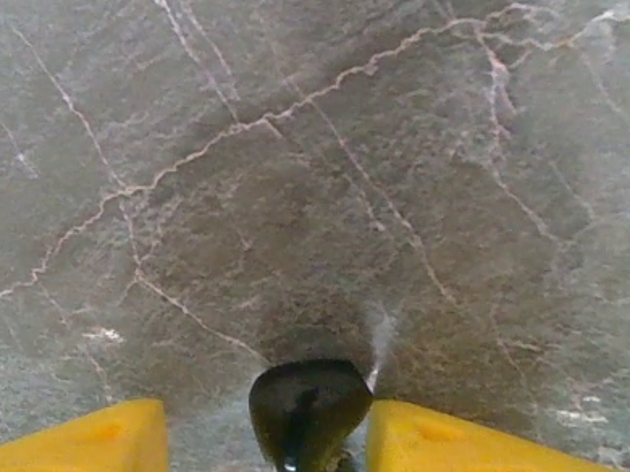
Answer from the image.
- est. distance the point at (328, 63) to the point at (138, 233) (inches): 1.4
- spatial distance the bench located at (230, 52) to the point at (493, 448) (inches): 2.2
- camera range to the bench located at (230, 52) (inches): 2.9
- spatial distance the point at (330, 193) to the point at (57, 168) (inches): 1.5
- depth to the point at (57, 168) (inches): 3.3
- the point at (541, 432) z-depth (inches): 3.6
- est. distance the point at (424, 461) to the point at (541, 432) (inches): 1.0
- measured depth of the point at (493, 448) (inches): 3.1
